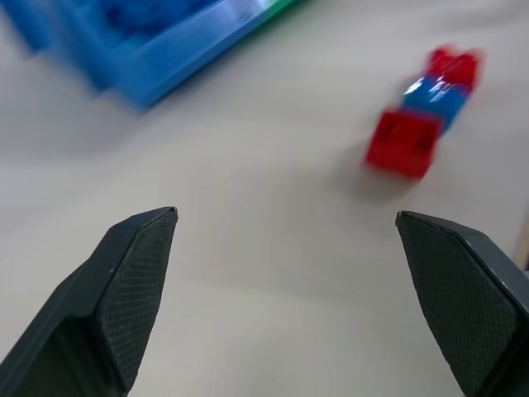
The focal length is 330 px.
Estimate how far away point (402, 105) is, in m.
0.200
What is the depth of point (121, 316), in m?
0.064
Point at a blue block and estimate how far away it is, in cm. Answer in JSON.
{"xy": [431, 95], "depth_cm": 19.0}
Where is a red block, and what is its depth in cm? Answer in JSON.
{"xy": [402, 144], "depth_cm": 17.0}
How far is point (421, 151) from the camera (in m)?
0.168
